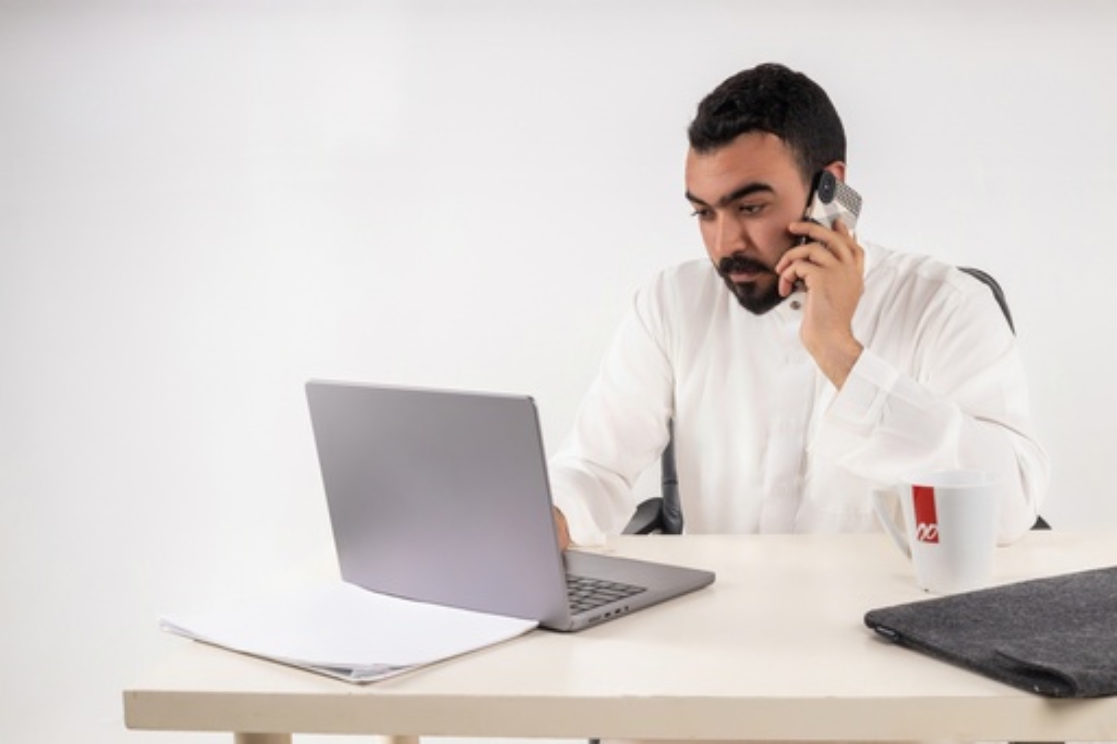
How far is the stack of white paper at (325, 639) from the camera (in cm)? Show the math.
Endpoints: (162, 620), (534, 628)
True size ≈ 34.5 cm
Size in the image = √((534 − 162)² + (628 − 620)²) = 372 px
Focal length ≈ 1450 px
Distance from the camera = focal length × true size ÷ size in the image = 1450 × 34.5 ÷ 372 = 134.5 cm
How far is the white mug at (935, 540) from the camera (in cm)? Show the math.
Endpoints: (938, 470), (938, 594)
True size ≈ 12.2 cm
Size in the image = 594 − 470 = 124 px
Distance from the camera = focal length × true size ÷ size in the image = 1450 × 12.2 ÷ 124 = 142.7 cm
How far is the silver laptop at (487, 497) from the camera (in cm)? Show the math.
Endpoints: (335, 546), (715, 576)
True size ≈ 36.7 cm
Size in the image = √((715 − 335)² + (576 − 546)²) = 381 px
Distance from the camera = focal length × true size ÷ size in the image = 1450 × 36.7 ÷ 381 = 139.7 cm
